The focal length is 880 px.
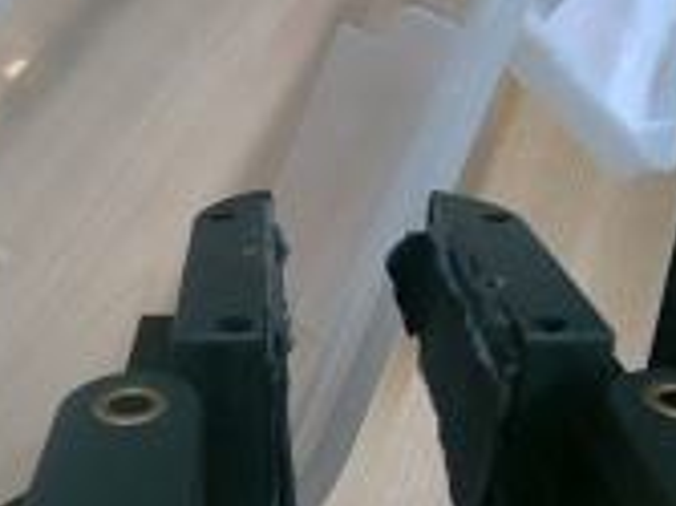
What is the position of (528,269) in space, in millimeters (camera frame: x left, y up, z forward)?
(-20, -2, 95)

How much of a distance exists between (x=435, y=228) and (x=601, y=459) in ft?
0.14

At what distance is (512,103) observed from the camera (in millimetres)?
269

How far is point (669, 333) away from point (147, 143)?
0.19 m

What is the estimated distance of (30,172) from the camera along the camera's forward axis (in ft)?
0.70

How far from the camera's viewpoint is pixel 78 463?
6.6cm

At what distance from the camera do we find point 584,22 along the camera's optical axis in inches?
6.87

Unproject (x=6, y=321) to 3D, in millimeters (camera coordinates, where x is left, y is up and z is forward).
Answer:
(75, -16, 193)

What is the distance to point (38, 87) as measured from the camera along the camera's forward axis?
0.742ft

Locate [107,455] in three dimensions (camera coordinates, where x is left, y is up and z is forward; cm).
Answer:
(1.8, -1.6, 6.7)

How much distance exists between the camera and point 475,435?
0.09 meters

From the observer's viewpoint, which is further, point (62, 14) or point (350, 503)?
point (62, 14)

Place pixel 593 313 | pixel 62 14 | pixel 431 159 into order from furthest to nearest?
pixel 62 14 > pixel 431 159 > pixel 593 313

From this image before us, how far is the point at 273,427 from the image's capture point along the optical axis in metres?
0.08

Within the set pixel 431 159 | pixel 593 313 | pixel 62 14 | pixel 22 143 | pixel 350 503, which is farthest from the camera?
pixel 62 14

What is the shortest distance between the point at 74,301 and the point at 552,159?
0.471 feet

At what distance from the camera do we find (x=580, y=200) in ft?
0.85

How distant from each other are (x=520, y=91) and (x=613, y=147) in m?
0.10

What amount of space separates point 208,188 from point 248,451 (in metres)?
0.15

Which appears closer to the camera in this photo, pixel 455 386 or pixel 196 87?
pixel 455 386

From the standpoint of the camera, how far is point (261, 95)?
244mm

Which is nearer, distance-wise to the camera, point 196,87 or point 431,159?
point 431,159
